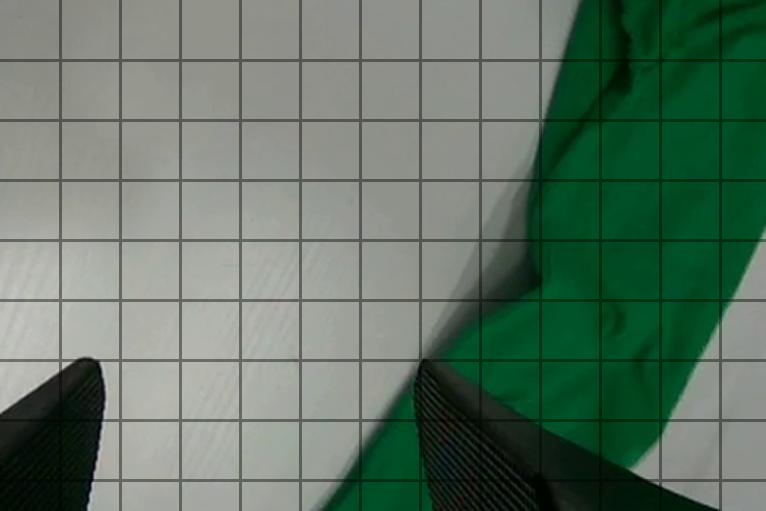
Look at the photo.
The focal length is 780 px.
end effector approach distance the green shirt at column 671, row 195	195 mm
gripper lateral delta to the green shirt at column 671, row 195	202 mm to the right
